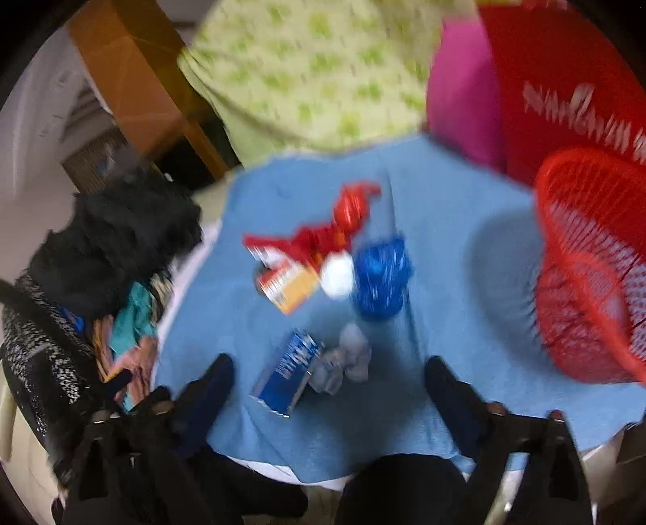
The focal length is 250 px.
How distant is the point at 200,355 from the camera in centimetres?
37.9

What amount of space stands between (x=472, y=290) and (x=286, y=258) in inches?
9.95

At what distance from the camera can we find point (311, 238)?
325mm

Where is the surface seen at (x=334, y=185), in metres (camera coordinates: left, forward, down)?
(-0.018, 0.549, -0.232)

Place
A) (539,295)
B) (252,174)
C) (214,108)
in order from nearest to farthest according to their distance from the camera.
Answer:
(539,295) < (252,174) < (214,108)

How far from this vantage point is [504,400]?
16.3cm

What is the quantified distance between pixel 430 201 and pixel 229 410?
43.2cm

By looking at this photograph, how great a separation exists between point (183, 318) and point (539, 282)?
62.7 centimetres

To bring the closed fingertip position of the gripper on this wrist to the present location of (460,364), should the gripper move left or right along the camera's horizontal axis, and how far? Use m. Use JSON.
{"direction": "right", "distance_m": 0.124}

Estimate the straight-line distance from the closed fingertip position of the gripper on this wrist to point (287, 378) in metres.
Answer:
0.12

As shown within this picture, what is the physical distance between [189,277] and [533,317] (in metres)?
0.75

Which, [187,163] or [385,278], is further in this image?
[187,163]

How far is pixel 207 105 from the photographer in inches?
33.05

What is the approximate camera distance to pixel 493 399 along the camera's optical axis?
0.17m

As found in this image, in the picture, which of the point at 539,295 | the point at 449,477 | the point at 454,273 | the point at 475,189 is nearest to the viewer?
the point at 449,477

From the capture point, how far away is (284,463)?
0.22 metres

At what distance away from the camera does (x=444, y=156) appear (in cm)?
44.3

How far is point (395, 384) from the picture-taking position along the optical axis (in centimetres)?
21.8

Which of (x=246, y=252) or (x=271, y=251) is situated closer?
(x=271, y=251)

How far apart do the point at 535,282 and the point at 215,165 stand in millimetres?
1162

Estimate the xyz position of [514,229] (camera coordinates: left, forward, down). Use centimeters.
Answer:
(-25.3, 25.8, -7.4)

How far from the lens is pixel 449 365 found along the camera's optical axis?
20.4 centimetres

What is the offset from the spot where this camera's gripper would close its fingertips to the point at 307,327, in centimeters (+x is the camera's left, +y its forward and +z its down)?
(2.7, 18.4, 1.8)

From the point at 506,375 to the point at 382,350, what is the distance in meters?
0.13

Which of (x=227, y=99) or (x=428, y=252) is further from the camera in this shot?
(x=227, y=99)

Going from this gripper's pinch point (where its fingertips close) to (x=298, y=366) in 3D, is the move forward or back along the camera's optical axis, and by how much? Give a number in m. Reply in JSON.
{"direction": "forward", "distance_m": 0.112}

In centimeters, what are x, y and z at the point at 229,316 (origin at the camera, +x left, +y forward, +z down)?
(17.0, 40.6, 5.5)
